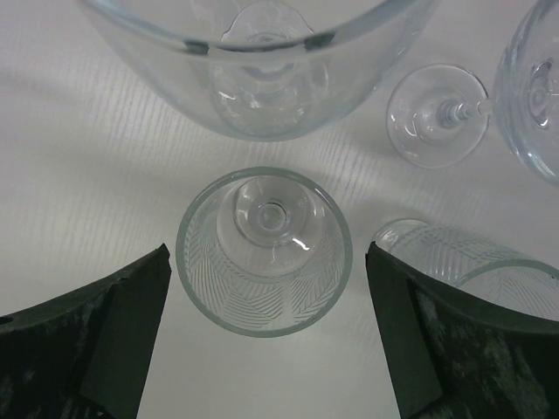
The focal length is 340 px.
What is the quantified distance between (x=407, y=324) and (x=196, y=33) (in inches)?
8.36

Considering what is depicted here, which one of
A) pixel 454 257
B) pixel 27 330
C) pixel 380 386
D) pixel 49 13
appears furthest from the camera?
pixel 380 386

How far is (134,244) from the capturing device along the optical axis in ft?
0.80

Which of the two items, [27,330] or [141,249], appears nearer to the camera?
[27,330]

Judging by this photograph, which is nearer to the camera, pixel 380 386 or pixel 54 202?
pixel 54 202

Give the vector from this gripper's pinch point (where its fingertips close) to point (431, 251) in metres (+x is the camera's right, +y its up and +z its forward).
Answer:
(0.079, 0.000, 0.018)

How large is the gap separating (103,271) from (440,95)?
266 millimetres

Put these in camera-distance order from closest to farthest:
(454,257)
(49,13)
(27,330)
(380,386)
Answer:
(27,330)
(454,257)
(49,13)
(380,386)

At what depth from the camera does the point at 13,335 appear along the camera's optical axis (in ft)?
0.22

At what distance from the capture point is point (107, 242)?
0.24m

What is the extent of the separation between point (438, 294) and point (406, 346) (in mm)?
22

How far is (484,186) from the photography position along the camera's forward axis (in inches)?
9.48

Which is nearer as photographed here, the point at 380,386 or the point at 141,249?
the point at 141,249

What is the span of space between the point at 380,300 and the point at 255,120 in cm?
14.9

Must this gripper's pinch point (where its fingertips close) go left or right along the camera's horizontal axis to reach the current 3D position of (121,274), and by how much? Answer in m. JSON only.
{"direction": "left", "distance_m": 0.048}

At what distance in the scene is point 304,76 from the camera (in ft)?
0.74

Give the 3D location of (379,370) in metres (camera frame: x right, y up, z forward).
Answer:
(0.076, -0.124, 0.265)

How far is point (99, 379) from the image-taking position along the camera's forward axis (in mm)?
92

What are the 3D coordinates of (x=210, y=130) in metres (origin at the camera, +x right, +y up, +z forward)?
(-0.049, 0.055, 0.232)

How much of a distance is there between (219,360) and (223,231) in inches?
4.07

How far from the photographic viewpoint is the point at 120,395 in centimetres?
10.4

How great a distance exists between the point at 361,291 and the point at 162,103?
0.632 ft

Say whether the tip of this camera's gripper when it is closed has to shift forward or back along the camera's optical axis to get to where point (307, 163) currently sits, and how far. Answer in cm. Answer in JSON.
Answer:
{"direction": "forward", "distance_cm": 8.8}

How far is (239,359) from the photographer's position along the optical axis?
0.26m

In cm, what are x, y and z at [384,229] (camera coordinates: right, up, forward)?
(7.3, -1.3, 24.5)

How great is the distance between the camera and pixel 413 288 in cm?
9.7

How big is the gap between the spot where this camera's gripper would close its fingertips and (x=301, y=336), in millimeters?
135
